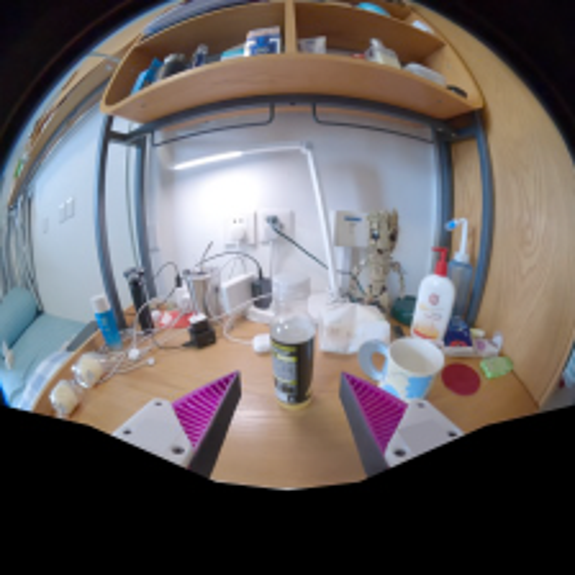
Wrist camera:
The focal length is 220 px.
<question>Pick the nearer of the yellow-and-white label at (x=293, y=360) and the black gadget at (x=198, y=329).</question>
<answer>the yellow-and-white label</answer>
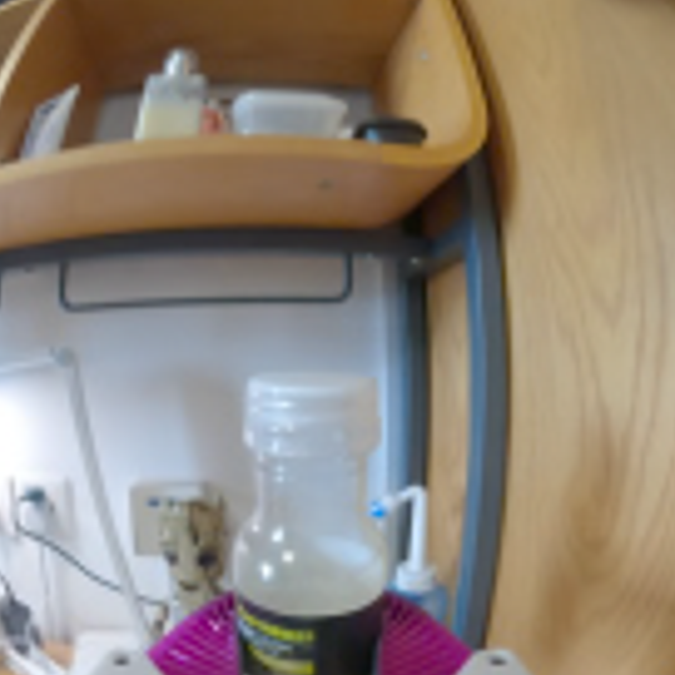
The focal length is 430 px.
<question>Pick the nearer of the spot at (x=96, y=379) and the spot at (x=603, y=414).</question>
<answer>the spot at (x=603, y=414)</answer>
